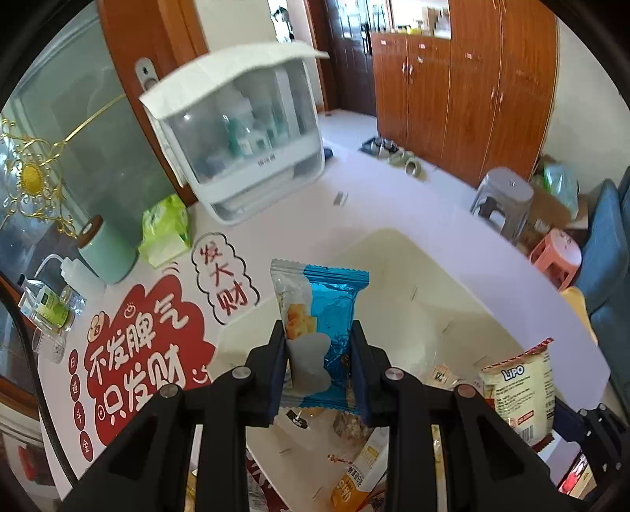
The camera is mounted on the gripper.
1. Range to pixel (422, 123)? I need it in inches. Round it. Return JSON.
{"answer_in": 57}
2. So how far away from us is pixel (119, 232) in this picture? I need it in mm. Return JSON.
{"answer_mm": 401}
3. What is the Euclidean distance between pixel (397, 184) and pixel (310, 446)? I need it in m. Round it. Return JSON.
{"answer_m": 0.45}
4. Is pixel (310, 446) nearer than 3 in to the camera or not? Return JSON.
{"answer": false}
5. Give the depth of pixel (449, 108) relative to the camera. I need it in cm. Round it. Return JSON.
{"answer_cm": 117}
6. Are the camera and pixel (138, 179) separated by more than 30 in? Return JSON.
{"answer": false}
